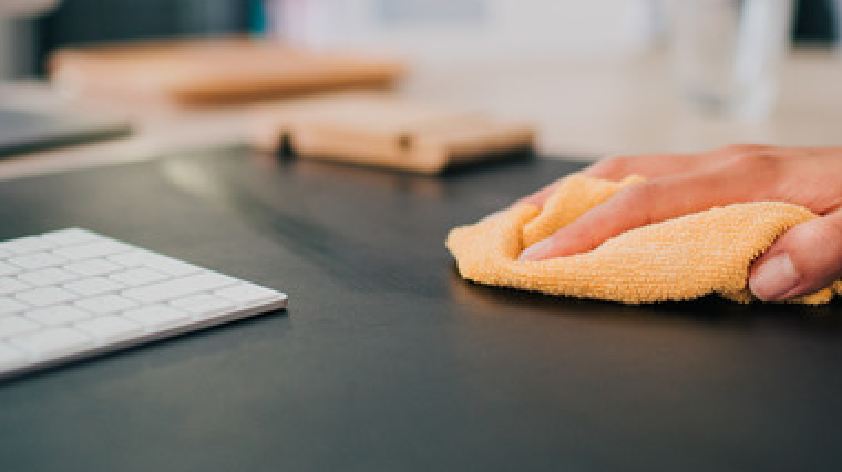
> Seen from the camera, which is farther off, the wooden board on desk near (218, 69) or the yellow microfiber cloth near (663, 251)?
wooden board on desk
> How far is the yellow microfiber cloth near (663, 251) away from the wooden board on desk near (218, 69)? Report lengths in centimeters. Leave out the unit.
54
